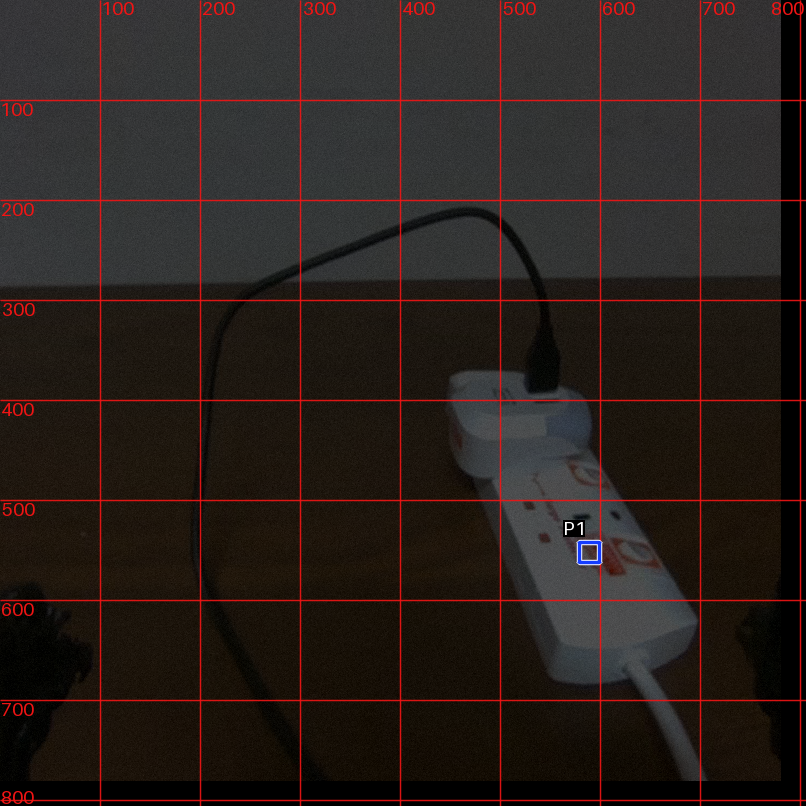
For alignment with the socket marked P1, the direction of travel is right.
